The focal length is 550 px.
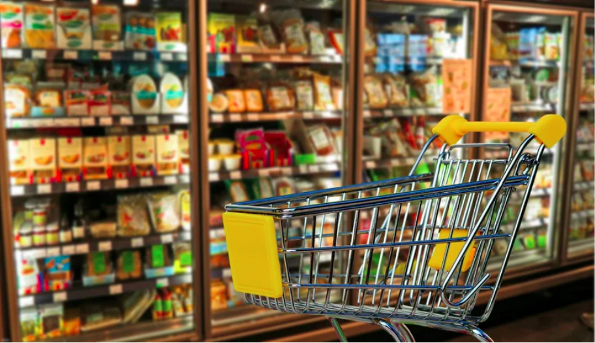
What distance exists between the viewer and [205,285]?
2.66m

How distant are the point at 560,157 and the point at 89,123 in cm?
310

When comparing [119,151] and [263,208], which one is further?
[119,151]

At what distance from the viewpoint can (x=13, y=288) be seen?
2.32m

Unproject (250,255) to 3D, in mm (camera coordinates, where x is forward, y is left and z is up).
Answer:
(1003, 86, -151)

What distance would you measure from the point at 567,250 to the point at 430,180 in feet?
10.0

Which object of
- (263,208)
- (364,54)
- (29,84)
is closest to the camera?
(263,208)

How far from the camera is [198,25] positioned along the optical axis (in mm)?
2508

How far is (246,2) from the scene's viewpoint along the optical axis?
9.30 feet

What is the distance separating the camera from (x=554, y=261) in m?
3.88

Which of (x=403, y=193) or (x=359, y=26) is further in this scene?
(x=359, y=26)

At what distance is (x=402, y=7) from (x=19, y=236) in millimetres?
2379

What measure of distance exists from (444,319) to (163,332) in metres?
1.87

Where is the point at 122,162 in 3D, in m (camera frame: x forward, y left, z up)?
(2.69, 0.85, 0.04)

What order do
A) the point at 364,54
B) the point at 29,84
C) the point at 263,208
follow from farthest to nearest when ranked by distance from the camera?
the point at 364,54, the point at 29,84, the point at 263,208

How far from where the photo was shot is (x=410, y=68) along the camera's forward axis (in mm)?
3512

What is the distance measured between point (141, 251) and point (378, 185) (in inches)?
75.5

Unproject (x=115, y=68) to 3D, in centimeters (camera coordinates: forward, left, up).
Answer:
(273, 90, 51)

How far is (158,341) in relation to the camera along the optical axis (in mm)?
2578

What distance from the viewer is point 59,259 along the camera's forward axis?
2.62m

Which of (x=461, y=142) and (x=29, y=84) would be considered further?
(x=461, y=142)

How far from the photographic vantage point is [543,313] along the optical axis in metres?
3.71

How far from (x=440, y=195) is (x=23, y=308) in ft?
7.63
